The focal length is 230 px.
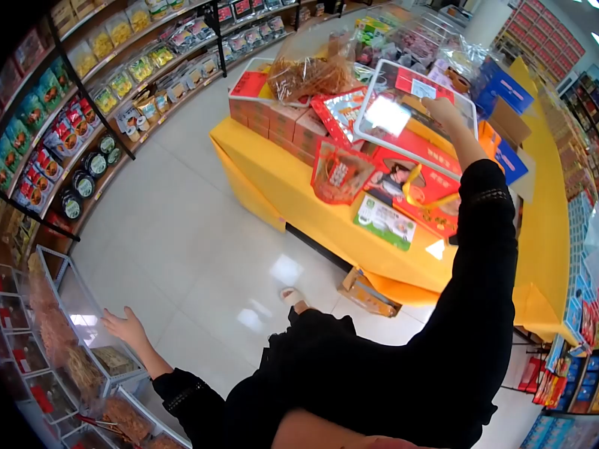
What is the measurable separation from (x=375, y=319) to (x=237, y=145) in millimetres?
1032

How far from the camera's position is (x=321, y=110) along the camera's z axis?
24.66 inches

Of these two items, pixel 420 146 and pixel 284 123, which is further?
pixel 284 123

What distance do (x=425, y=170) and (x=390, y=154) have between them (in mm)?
110

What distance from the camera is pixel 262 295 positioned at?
130.9cm

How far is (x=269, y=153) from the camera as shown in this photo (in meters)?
0.823

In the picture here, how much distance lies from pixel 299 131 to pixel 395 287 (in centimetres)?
83.6

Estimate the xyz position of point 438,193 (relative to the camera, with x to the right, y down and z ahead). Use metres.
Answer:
(0.406, -0.090, 0.587)

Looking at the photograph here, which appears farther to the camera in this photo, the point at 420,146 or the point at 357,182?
the point at 357,182

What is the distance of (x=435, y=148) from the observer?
0.520 m

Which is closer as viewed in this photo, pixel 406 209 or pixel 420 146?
pixel 420 146

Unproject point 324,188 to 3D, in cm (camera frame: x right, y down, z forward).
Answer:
(7.8, -11.2, 70.9)

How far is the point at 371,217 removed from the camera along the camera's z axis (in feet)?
2.402

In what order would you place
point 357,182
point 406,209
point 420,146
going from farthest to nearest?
point 406,209
point 357,182
point 420,146

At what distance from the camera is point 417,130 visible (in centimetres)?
53.4

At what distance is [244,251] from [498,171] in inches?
53.58

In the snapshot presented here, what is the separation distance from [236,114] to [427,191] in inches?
29.11

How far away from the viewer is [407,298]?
1.013 m

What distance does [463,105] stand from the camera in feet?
2.488

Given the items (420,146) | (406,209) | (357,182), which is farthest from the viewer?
(406,209)

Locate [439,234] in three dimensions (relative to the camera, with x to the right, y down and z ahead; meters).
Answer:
(0.498, 0.037, 0.720)

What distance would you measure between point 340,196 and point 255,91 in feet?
1.502

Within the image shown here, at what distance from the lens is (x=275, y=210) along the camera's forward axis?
1164 mm
